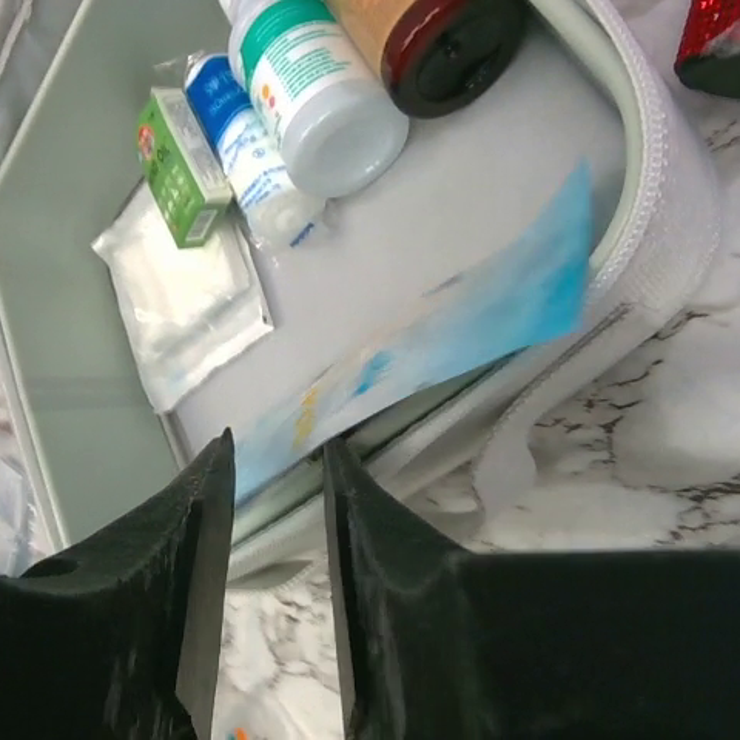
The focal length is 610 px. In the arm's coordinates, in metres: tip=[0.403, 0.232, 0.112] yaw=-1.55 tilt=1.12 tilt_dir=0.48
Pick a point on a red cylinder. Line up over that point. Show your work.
Red cylinder: pixel (736, 50)
Where the gripper would land: (305, 451)
Offset right in the picture ≈ 0.091 m
Offset up in the picture ≈ 0.089 m
Picture right, in the arm's axes = (cos(yaw), sin(yaw)) = (cos(-1.55), sin(-1.55)) = (0.021, -1.000)
Picture up, in the arm's axes = (-sin(yaw), cos(yaw)) = (1.000, 0.021)
Move = offset right × picture right + offset up × picture up = 0.091 × (0.021, -1.000) + 0.089 × (1.000, 0.021) = (0.091, -0.089) m
Target = tip + move = (0.403, 0.232) + (0.091, -0.089) = (0.494, 0.143) m
Length of the move = √(0.091² + (-0.089)²) = 0.127 m
Lined up before the move (within 0.02 m)? 0.127 ≥ 0.02, so no
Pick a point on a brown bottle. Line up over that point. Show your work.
Brown bottle: pixel (438, 53)
Where the gripper would land: (305, 451)
Offset right in the picture ≈ 0.019 m
Offset up in the picture ≈ 0.116 m
Picture right, in the arm's axes = (cos(yaw), sin(yaw)) = (cos(-1.55), sin(-1.55)) = (0.021, -1.000)
Picture up, in the arm's axes = (-sin(yaw), cos(yaw)) = (1.000, 0.021)
Move = offset right × picture right + offset up × picture up = 0.019 × (0.021, -1.000) + 0.116 × (1.000, 0.021) = (0.116, -0.017) m
Target = tip + move = (0.403, 0.232) + (0.116, -0.017) = (0.519, 0.215) m
Length of the move = √(0.116² + (-0.017)²) = 0.117 m
Lined up before the move (within 0.02 m)? 0.117 ≥ 0.02, so no
